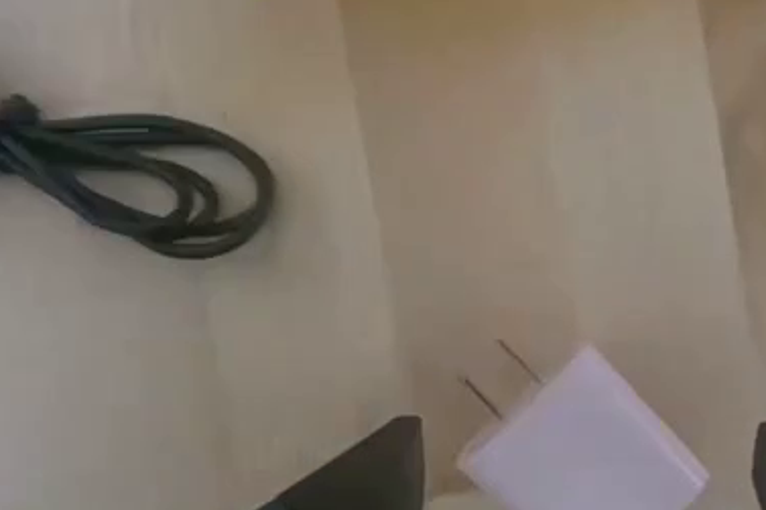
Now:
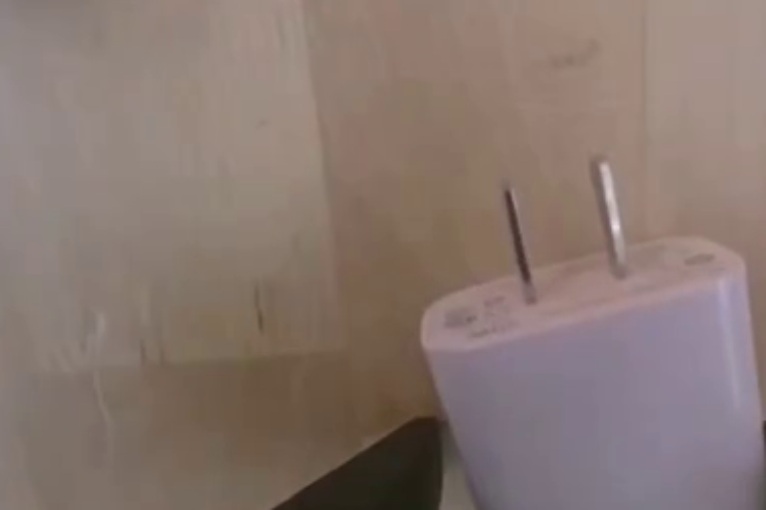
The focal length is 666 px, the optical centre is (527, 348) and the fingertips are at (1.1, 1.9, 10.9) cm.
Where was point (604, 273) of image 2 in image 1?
[532, 385]
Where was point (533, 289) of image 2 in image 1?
[501, 415]
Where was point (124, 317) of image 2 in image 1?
[289, 437]
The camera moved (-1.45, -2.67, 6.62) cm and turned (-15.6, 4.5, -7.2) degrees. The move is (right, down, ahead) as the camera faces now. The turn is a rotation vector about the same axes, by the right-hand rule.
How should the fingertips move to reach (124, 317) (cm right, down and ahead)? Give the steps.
In image 1: (289, 437)
Lens distortion: small
Without the rotation = (289, 437) rotated by (15.6, -4.5, 7.2) degrees = (228, 219)
Disparity in x = 228 − 124 = 104 px
Pixels from centre = 228 − 527 = -299 px
Depth = (focal length × move right − pixels from centre × move ahead) / disparity = (666 × (-1.45) − (-299) × 6.62) / 104 = (-965.7 − (-1979.38)) / 104 = 1013.68 / 104 = 9.7 cm
Right of the camera = (x − centre x) × depth / focal length = (124 − 527) × 9.7 / 666 = -5.9 cm
Down from the camera = (y − centre y) × depth / focal length = (317 − 348) × 9.7 / 666 = -0.5 cm
Offset = (right, down, depth) − fingertips = (-5.9, -0.5, 9.7) − (1.1, 1.9, 10.9) = (-7.0, -2.4, -1.2) cm
Between the fingers? no
